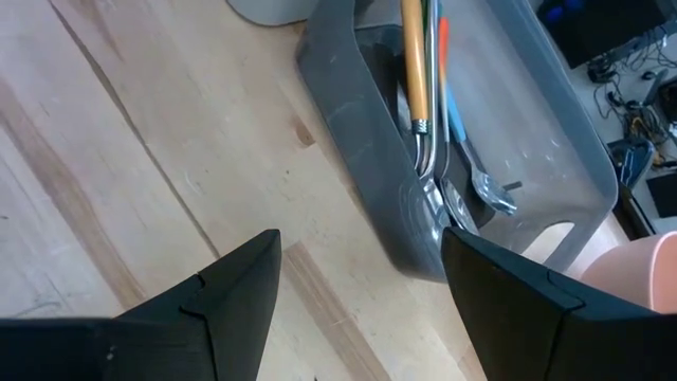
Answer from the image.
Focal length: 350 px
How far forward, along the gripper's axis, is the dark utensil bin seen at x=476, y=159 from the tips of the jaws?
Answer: 17.2 centimetres
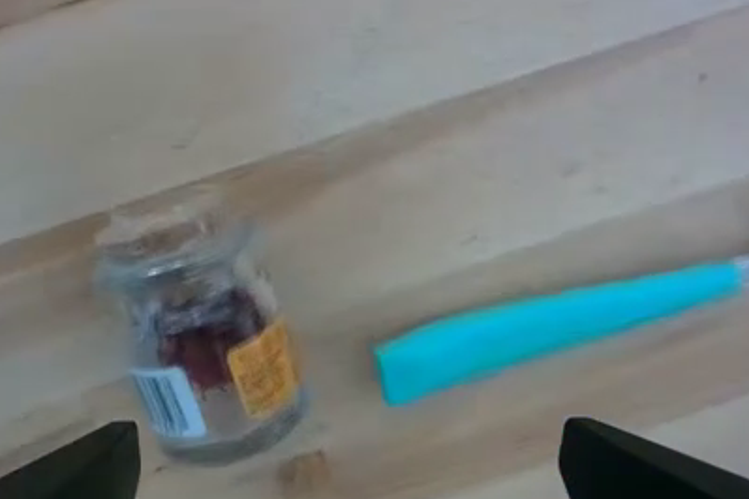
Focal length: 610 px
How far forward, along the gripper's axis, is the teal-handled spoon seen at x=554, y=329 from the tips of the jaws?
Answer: 6.7 centimetres
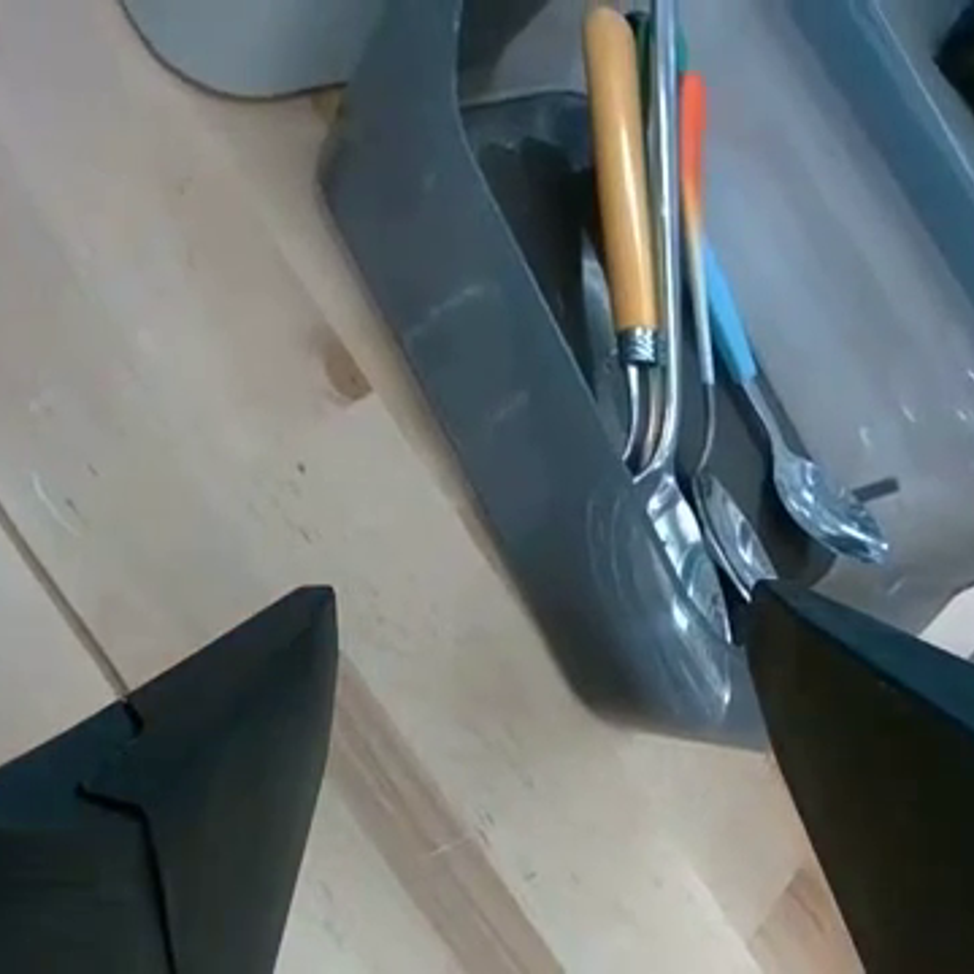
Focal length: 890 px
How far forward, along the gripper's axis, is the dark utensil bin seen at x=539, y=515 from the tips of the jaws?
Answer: 9.2 centimetres
